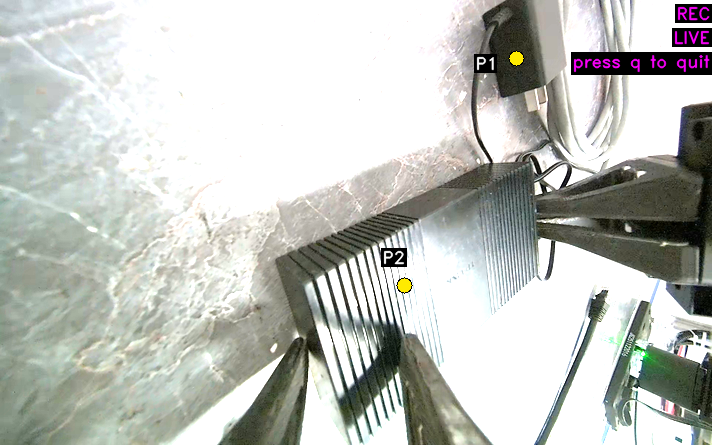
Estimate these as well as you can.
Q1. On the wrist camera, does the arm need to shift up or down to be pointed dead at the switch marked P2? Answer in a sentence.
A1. Move up in the image.

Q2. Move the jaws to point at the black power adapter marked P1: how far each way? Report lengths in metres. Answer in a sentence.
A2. That's 0.10 metres to the right and 0.10 metres up.

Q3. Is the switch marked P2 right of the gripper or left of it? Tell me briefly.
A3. Right!

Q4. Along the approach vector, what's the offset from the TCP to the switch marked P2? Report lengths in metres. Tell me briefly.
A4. Around 0.01 metres forward.

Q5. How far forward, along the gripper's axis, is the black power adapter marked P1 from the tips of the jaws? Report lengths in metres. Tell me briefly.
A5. Around 0.11 metres to go.

